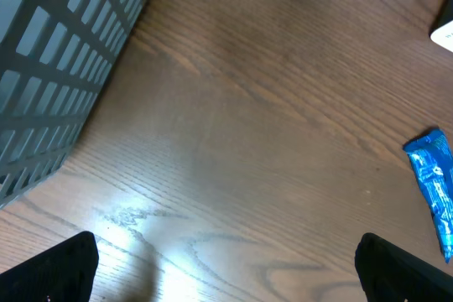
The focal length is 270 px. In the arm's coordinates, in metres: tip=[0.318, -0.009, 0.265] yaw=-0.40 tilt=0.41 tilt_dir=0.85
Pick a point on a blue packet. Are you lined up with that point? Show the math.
Blue packet: at (442, 188)
Spot straight below the gripper: (196, 163)
Error right in the picture ≈ 0.356 m
Error up in the picture ≈ -0.037 m
Picture right, in the arm's axes = (cos(yaw), sin(yaw)) = (cos(-0.40), sin(-0.40)) = (0.921, -0.389)
Picture up, in the arm's axes = (-sin(yaw), cos(yaw)) = (0.389, 0.921)
Move = error right · picture right + error up · picture up = 0.356 · (0.921, -0.389) + (-0.037) · (0.389, 0.921) = (0.313, -0.173) m
Goal = tip + move = (0.318, -0.009) + (0.313, -0.173) = (0.631, -0.182) m
Distance to move = √(0.313² + (-0.173)²) = 0.358 m
Lined up (within 0.02 m)? 0.358 ≥ 0.02, so no
